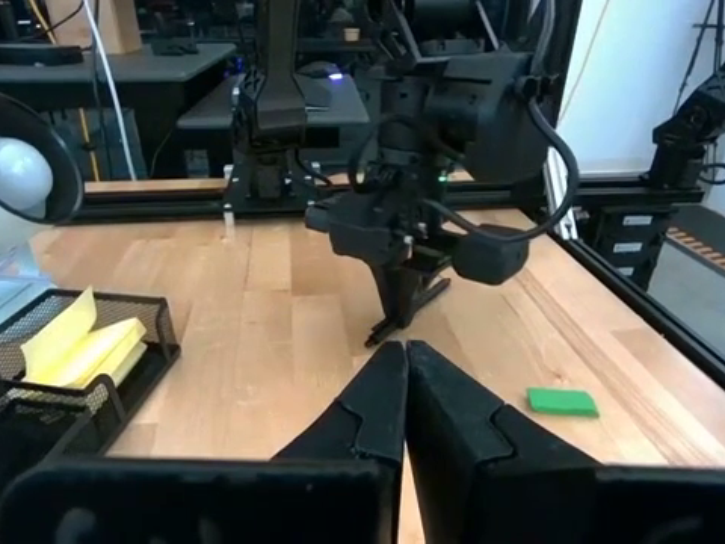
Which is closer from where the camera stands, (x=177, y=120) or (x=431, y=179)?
(x=431, y=179)

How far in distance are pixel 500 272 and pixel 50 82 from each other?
0.861m

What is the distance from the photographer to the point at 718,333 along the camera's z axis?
1.826 metres

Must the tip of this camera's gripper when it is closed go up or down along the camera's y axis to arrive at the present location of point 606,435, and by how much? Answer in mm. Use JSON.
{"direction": "down", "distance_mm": 91}

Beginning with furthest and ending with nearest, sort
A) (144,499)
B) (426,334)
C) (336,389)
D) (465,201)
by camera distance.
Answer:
(465,201)
(426,334)
(336,389)
(144,499)

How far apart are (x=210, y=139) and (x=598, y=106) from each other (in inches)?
111.93

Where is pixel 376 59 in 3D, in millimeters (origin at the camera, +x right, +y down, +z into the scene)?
(9, -141, 326)

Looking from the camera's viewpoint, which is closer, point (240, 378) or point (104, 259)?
point (240, 378)

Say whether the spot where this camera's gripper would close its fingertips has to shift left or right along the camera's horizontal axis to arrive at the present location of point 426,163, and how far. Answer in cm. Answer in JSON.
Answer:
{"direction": "right", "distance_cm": 3.5}

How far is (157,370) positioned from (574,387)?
0.320m

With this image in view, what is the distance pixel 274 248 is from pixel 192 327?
0.168 meters

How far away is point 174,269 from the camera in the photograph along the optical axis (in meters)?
0.527

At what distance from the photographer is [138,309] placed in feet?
1.228

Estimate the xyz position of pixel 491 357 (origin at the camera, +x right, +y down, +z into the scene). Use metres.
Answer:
(0.107, 0.071, 0.405)

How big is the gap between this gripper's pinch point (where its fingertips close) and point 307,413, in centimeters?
25.3

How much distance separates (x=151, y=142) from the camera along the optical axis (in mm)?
901

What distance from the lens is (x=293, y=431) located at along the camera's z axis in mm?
329

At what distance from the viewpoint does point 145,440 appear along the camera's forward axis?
0.320 meters

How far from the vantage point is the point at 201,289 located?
0.490 meters

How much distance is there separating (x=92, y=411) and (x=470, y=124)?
28.8cm

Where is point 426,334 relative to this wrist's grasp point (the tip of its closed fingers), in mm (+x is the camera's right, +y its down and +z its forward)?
(47, 35, 322)

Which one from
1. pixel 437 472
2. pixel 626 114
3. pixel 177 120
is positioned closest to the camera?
pixel 437 472

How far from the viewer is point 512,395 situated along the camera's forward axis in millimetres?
365

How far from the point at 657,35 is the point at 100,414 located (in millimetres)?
3480

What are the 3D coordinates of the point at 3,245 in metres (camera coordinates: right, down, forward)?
(-0.280, -0.021, 0.374)

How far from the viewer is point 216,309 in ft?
1.509

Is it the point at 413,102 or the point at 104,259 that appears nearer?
the point at 413,102
